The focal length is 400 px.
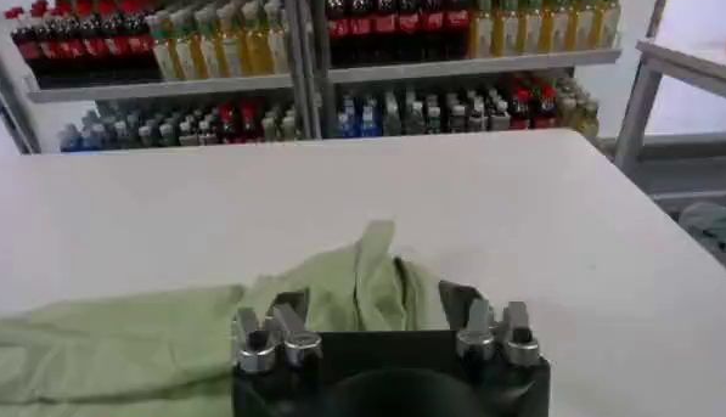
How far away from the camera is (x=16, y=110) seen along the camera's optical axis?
1988 mm

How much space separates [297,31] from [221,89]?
1.077 ft

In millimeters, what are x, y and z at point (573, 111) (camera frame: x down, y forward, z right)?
(-311, 1276, 674)

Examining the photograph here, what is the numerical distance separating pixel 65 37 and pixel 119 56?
0.161 m

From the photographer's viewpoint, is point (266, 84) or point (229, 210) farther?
point (266, 84)

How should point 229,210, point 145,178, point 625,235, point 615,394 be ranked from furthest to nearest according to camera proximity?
point 145,178 → point 229,210 → point 625,235 → point 615,394

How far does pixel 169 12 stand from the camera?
125.3 cm

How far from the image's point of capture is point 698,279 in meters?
0.324

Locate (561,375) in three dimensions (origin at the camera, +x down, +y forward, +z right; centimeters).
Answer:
(10.9, 26.0, 13.0)

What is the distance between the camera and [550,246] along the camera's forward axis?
14.68 inches

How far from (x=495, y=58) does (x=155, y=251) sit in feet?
3.669

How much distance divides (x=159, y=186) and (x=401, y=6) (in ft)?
3.059

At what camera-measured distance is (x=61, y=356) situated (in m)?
0.297

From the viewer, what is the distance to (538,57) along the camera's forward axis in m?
1.194

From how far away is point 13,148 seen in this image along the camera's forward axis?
80.89 inches

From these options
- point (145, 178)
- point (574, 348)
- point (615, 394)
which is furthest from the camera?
point (145, 178)

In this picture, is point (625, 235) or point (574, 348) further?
point (625, 235)

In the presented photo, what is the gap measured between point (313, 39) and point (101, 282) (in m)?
0.969

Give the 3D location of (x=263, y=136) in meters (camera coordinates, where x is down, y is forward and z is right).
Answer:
(-0.244, 1.378, -0.339)

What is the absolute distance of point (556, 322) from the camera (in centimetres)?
29.6

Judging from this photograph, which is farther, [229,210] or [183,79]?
[183,79]

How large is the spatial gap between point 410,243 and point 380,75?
963mm

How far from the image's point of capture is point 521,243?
0.378m
